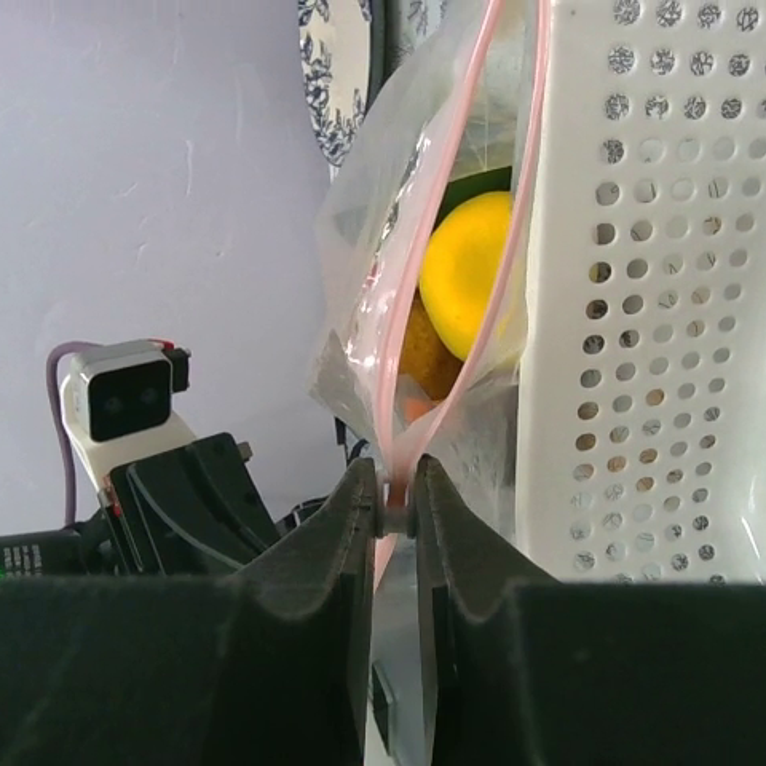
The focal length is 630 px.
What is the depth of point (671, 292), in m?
0.201
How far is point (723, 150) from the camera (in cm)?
18.5
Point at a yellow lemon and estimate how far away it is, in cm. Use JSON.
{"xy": [465, 246], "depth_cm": 25.0}
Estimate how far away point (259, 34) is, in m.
0.648
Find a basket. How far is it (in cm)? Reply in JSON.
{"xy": [717, 423], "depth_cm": 22.2}
